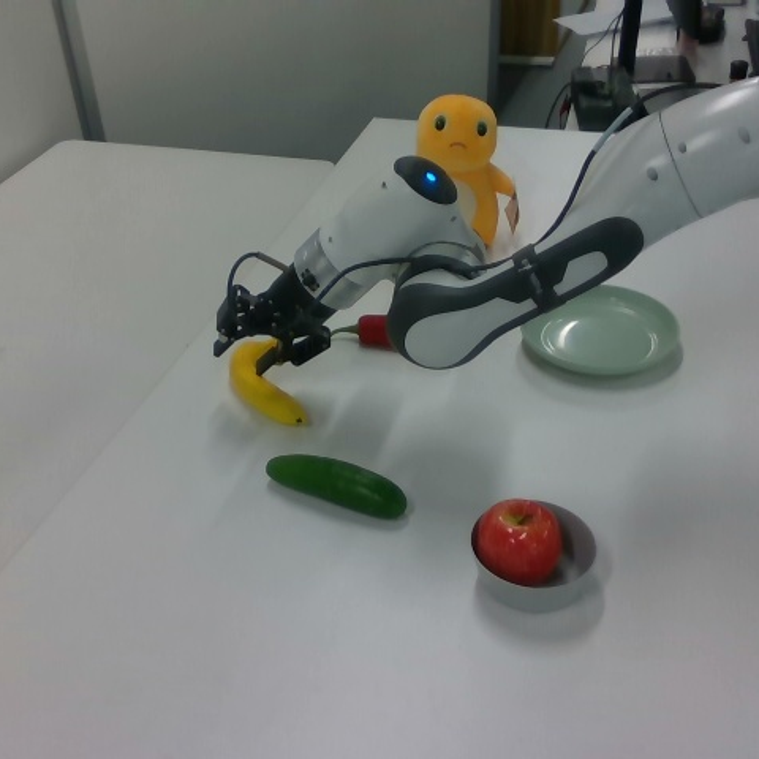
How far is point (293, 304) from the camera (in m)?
1.066
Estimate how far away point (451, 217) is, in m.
0.974
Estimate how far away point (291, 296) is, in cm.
106.4
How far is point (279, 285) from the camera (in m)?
1.079
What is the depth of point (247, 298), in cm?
109.8
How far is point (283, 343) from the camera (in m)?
1.141
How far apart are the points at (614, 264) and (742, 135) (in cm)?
15.3
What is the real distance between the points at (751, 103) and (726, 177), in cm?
6.5
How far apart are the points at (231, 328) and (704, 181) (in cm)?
53.5
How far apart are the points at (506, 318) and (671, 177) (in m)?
0.194
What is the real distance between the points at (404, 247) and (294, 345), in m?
0.248
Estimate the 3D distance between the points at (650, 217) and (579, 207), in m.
0.064
